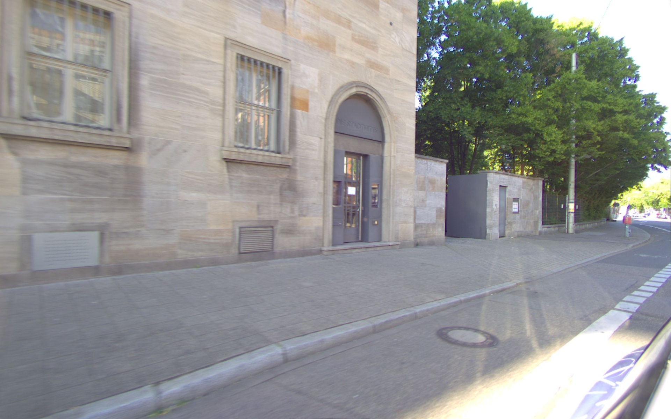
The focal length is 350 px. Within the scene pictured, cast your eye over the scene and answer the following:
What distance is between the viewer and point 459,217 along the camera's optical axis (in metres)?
17.2

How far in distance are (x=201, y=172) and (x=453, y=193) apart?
1378 centimetres

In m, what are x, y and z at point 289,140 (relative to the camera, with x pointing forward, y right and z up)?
(8.15, -0.98, 1.48)

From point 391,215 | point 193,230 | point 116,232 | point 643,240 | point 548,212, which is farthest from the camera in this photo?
point 548,212

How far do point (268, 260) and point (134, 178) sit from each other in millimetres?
3037

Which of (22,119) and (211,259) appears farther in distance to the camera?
(211,259)

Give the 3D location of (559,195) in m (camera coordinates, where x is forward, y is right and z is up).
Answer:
(23.25, 15.33, 0.66)

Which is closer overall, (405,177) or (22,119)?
(22,119)

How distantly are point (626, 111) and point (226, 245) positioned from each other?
25.1 meters

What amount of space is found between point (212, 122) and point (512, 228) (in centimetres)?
1574

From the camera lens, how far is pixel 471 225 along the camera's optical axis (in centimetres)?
1676

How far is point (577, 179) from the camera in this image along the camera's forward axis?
81.5 feet

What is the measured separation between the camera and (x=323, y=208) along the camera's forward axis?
352 inches

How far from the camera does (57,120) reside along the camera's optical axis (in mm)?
5465

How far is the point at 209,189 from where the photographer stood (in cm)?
699

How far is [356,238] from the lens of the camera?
33.9 feet

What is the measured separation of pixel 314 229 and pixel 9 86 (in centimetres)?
606

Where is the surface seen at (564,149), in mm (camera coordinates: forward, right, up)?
(19081, 12842, 2945)

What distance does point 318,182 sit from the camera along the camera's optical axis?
8831 millimetres

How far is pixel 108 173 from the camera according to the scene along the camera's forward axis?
5.86 meters

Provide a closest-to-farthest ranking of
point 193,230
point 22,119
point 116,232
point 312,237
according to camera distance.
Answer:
point 22,119 → point 116,232 → point 193,230 → point 312,237

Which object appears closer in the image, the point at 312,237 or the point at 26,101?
the point at 26,101

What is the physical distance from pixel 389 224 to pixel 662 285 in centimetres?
617
